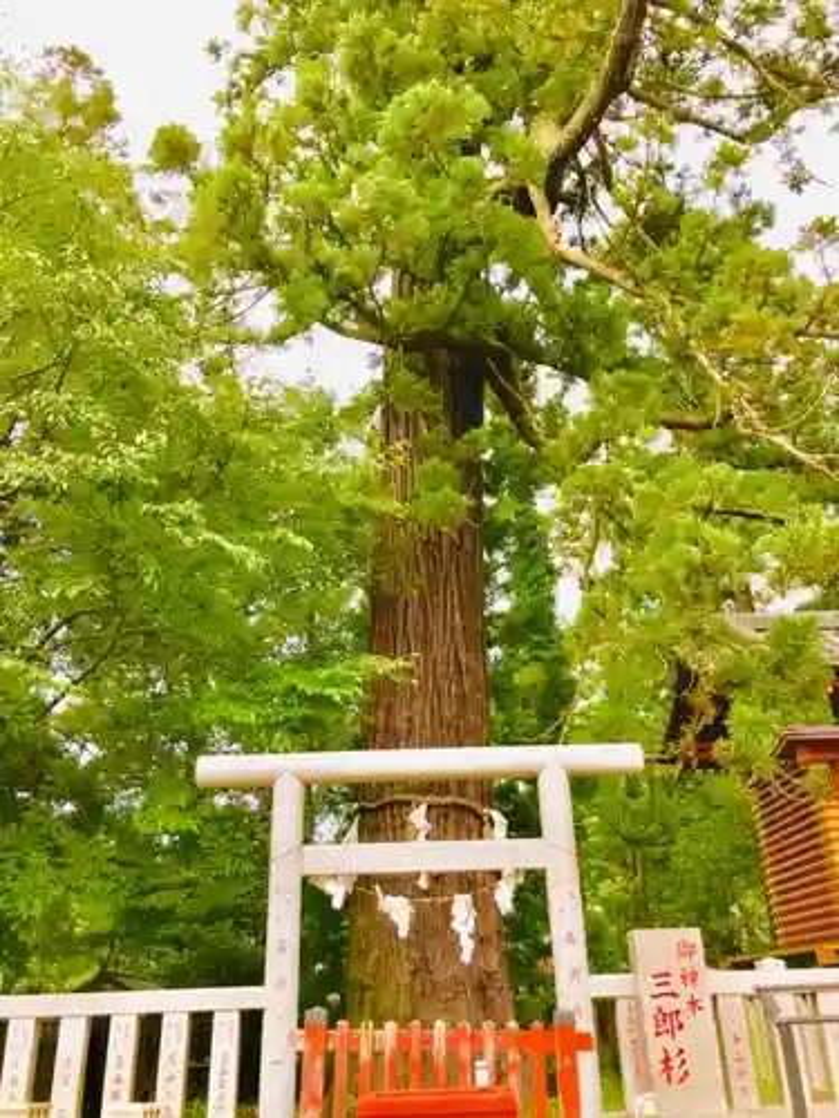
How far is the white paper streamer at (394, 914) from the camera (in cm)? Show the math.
Endpoints: (375, 887), (408, 935)
Physical size ≈ 26.3 cm
Size in pixels = √((408 - 375)² + (935 - 887)²) = 58 px
Focal length ≈ 950 px
Distance from the camera = focal length · physical size / size in pixels = 950 · 26.3 / 58 = 430.8 cm
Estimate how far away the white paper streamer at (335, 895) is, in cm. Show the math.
Endpoints: (309, 879), (356, 879)
Physical size ≈ 20.2 cm
Size in pixels = 356 - 309 = 47 px
Distance from the camera = focal length · physical size / size in pixels = 950 · 20.2 / 47 = 408.3 cm
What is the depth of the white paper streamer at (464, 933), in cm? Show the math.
Endpoints: (465, 893), (465, 965)
Physical size ≈ 32.6 cm
Size in pixels = 965 - 893 = 72 px
Distance from the camera = focal length · physical size / size in pixels = 950 · 32.6 / 72 = 430.1 cm
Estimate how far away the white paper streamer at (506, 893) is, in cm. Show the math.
Endpoints: (513, 870), (502, 916)
Physical size ≈ 21.3 cm
Size in pixels = √((513 - 502)² + (916 - 870)²) = 47 px
Distance from the camera = focal length · physical size / size in pixels = 950 · 21.3 / 47 = 430.5 cm
